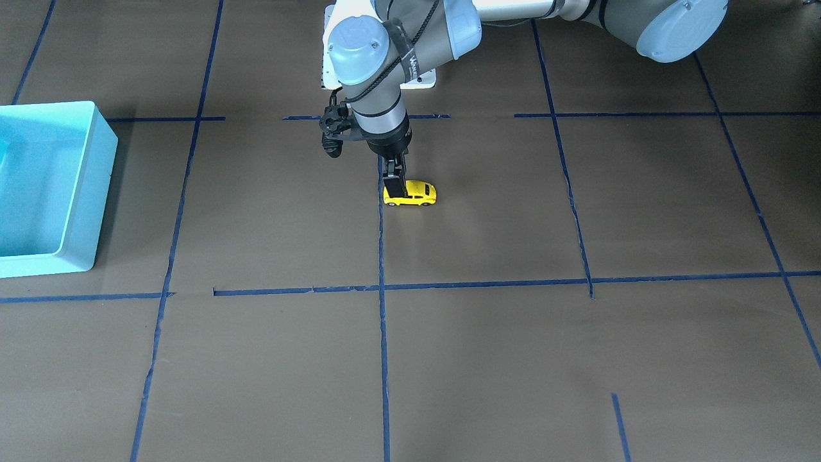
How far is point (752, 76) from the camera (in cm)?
110.2
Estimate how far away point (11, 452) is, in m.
0.699
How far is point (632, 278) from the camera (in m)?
0.863
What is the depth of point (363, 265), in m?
0.849
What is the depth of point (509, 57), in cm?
108.1
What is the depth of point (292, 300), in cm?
81.4
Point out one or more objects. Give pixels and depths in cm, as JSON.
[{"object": "turquoise plastic bin", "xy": [58, 160], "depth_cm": 91.1}]
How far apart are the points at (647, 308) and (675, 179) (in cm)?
31.2
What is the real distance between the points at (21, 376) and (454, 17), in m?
0.896
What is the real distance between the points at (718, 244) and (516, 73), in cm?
57.6
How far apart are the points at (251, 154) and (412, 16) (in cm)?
52.3
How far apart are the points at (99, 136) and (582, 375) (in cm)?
101.5
